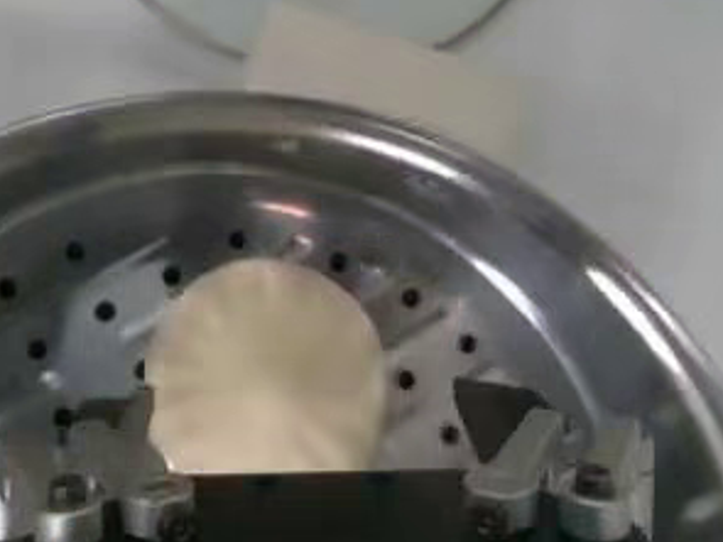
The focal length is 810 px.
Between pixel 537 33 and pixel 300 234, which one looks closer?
pixel 300 234

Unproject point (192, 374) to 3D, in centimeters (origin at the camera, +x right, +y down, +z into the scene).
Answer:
(-4.8, 2.9, 22.4)

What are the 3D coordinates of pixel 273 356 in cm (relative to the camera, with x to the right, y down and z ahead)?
(-2.5, 2.4, 22.5)

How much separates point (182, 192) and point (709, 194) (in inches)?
12.26

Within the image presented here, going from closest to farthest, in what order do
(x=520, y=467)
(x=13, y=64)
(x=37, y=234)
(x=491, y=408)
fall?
1. (x=520, y=467)
2. (x=491, y=408)
3. (x=37, y=234)
4. (x=13, y=64)

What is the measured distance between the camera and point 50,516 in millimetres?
142

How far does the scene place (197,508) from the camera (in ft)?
0.507

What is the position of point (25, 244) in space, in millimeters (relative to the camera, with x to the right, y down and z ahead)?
(-108, -9, 251)

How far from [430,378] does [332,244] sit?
54 mm

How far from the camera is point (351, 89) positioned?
423 mm

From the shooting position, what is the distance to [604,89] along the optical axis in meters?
0.446

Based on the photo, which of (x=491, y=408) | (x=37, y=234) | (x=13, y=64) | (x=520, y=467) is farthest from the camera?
(x=13, y=64)

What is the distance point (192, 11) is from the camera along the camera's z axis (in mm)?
422

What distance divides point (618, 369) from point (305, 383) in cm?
9.1

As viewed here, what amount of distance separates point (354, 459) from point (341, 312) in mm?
41

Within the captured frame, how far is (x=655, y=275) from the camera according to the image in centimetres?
43.8

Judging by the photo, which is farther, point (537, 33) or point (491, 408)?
point (537, 33)

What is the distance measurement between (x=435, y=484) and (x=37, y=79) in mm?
335

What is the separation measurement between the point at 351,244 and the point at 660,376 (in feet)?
0.325

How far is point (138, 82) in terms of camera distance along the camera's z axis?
415 mm

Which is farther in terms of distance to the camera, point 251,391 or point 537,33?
point 537,33

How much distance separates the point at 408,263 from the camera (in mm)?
265

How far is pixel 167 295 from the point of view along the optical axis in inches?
10.24
